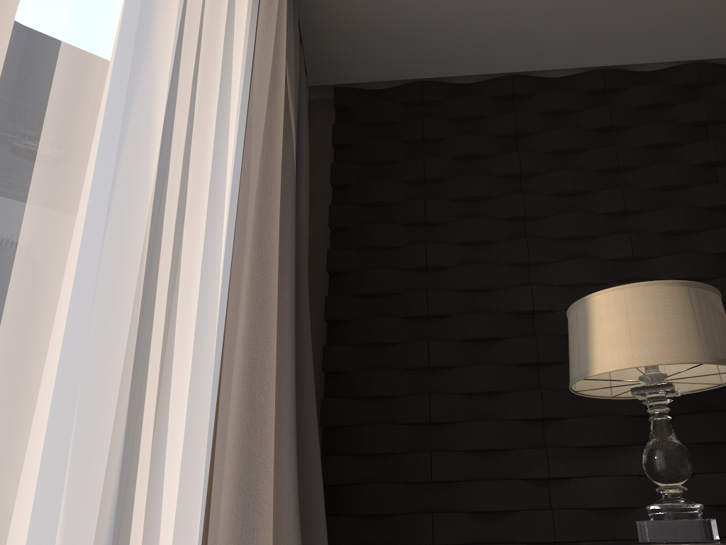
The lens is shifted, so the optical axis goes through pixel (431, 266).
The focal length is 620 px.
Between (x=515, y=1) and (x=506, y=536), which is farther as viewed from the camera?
(x=515, y=1)

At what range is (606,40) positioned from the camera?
259 cm

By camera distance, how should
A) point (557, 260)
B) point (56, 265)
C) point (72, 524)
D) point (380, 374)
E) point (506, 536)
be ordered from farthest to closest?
point (557, 260)
point (380, 374)
point (506, 536)
point (72, 524)
point (56, 265)

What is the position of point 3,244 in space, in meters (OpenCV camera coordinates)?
(-0.38, -0.02, 0.55)

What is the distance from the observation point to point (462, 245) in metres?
2.50

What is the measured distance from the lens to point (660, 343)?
156cm

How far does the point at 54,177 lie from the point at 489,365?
1827 millimetres

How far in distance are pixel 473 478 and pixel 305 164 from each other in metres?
1.29

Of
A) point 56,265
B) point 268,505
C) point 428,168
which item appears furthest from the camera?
point 428,168

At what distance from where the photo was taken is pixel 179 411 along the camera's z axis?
107cm

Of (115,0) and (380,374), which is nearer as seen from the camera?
(115,0)

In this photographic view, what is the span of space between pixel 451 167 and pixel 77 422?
208 centimetres

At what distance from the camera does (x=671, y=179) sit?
98.5 inches

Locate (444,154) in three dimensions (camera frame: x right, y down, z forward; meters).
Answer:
(0.06, -0.48, 2.65)

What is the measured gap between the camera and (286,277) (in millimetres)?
1720

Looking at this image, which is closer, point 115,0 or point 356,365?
point 115,0

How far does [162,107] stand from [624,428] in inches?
72.4

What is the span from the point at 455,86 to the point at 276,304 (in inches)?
61.8

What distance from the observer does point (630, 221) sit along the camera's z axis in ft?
8.18

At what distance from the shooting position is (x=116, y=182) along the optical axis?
792 millimetres

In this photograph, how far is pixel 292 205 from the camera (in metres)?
1.82

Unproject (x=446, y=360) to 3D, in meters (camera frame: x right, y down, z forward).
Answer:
(0.05, 0.35, 2.30)

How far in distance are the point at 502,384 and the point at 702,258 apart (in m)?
0.91
